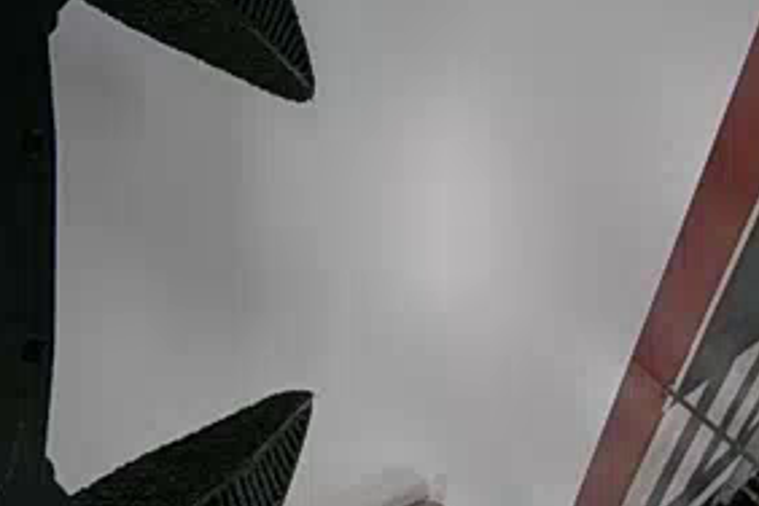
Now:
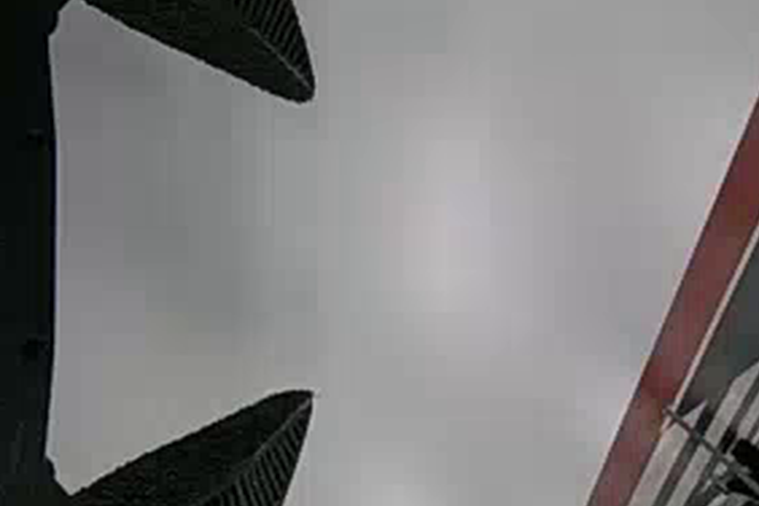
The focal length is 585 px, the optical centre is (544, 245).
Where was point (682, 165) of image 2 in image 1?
[666, 140]
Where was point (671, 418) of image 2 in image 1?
[673, 397]
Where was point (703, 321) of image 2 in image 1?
[703, 301]
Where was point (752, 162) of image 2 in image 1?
[749, 141]
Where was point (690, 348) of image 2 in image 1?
[690, 328]
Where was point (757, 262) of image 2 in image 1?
[756, 241]
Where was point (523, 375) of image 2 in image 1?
[509, 356]
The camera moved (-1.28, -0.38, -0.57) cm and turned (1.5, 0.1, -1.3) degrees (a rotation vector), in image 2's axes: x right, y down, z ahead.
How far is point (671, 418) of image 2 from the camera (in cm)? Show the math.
Match in image 1: (673, 397)
Lens distortion: small
Corrected for the turn = (673, 397) rotated by (-1.5, -0.1, 1.3) degrees = (669, 416)
Disparity in x = 669 - 671 = -2 px, too small to triangulate
Estimated depth: about 360.1 cm
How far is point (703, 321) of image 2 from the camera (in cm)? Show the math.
Match in image 1: (703, 301)
Lens distortion: small
Corrected for the turn = (703, 301) rotated by (-1.5, -0.1, 1.3) degrees = (701, 320)
Disparity in x = 701 - 703 = -2 px, too small to triangulate
Estimated depth: about 320.1 cm
